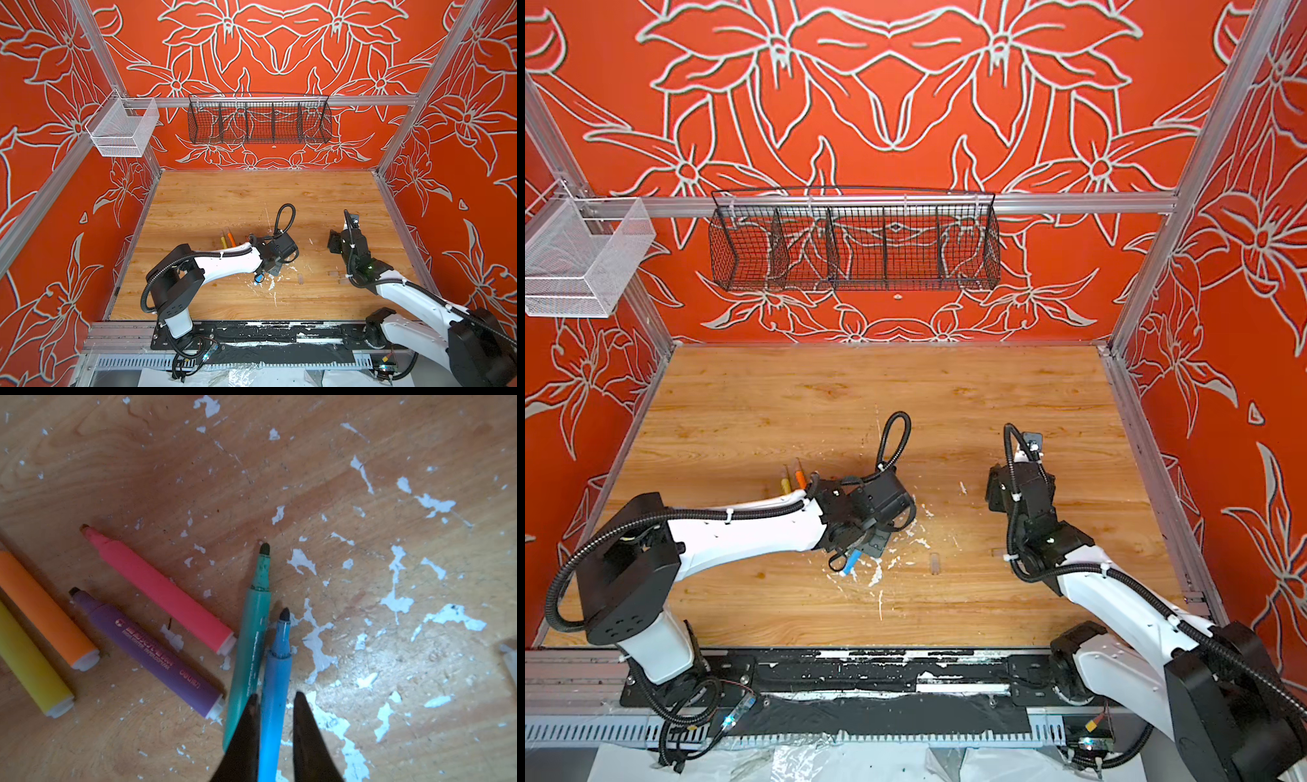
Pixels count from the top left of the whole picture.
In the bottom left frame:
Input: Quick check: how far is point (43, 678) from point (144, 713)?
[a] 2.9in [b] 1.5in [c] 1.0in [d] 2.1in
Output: a
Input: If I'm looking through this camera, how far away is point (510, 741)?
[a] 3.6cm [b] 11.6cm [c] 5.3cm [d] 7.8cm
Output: b
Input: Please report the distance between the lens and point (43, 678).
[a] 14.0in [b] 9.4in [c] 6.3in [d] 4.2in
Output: c
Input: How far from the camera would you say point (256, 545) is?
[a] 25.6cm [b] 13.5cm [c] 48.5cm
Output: b
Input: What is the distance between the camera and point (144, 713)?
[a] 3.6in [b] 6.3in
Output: b
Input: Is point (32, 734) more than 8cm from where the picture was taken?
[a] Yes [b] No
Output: a
